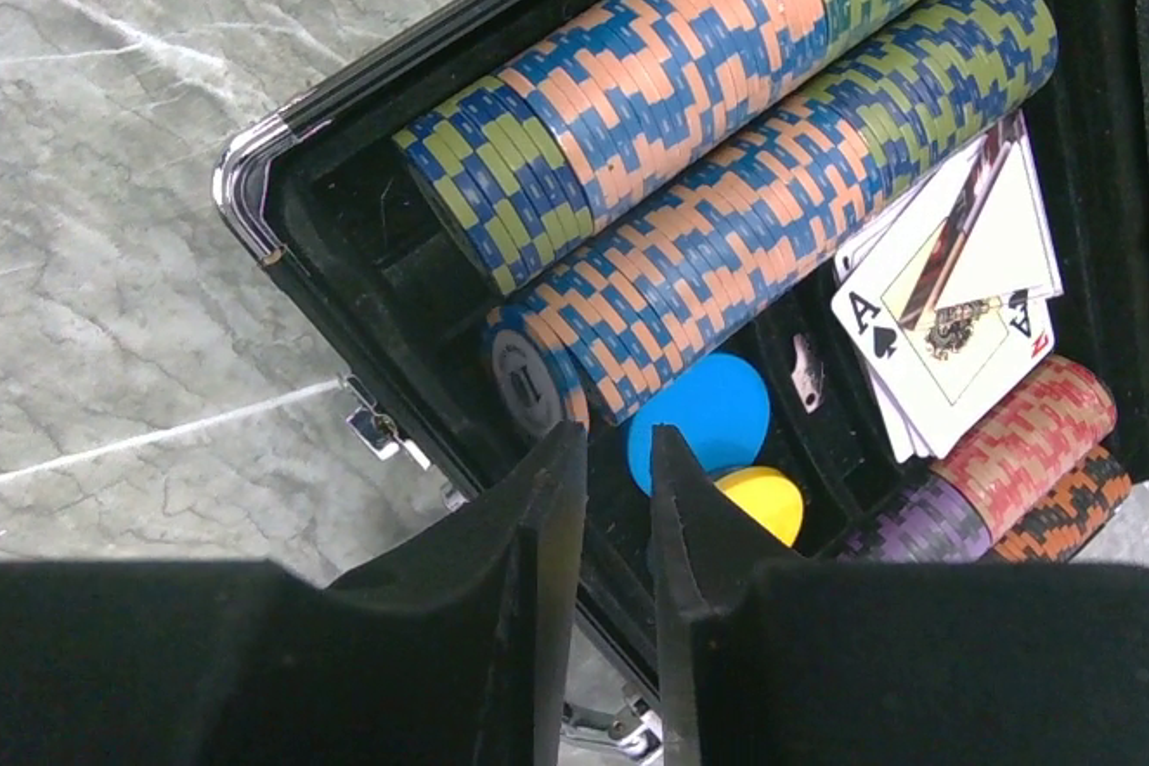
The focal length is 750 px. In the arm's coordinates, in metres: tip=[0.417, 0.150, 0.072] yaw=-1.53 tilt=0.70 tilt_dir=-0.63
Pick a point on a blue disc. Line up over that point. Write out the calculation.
Blue disc: at (713, 402)
Spot straight below the gripper: (574, 403)
Gap right in the picture ≈ 0.057 m
Gap up in the picture ≈ -0.024 m
Picture right, in the arm's axes = (cos(yaw), sin(yaw)) = (cos(-1.53), sin(-1.53)) = (0.041, -0.999)
Picture up, in the arm's axes = (-sin(yaw), cos(yaw)) = (0.999, 0.041)
Move = gap right × picture right + gap up × picture up = 0.057 × (0.041, -0.999) + (-0.024) × (0.999, 0.041) = (-0.022, -0.058) m
Goal = tip + move = (0.417, 0.150) + (-0.022, -0.058) = (0.395, 0.092) m
Length of the move = √((-0.022)² + (-0.058)²) = 0.062 m
Lined up before moving (within 0.02 m)? 0.062 ≥ 0.02, so no
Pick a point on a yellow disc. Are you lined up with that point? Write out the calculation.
Yellow disc: at (754, 487)
Spot straight below the gripper: (574, 403)
Gap right in the picture ≈ 0.066 m
Gap up in the picture ≈ -0.050 m
Picture right, in the arm's axes = (cos(yaw), sin(yaw)) = (cos(-1.53), sin(-1.53)) = (0.041, -0.999)
Picture up, in the arm's axes = (-sin(yaw), cos(yaw)) = (0.999, 0.041)
Move = gap right × picture right + gap up × picture up = 0.066 × (0.041, -0.999) + (-0.050) × (0.999, 0.041) = (-0.047, -0.068) m
Goal = tip + move = (0.417, 0.150) + (-0.047, -0.068) = (0.370, 0.082) m
Length of the move = √((-0.047)² + (-0.068)²) = 0.083 m
Lined up (within 0.02 m)? 0.083 ≥ 0.02, so no
